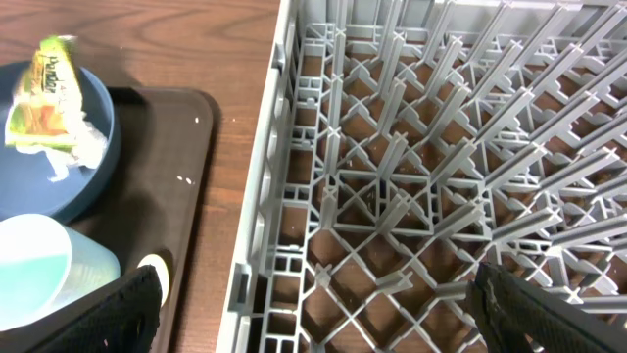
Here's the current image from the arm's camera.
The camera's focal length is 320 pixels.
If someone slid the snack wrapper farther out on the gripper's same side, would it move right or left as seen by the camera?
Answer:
left
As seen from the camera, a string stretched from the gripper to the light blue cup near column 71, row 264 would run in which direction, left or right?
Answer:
left
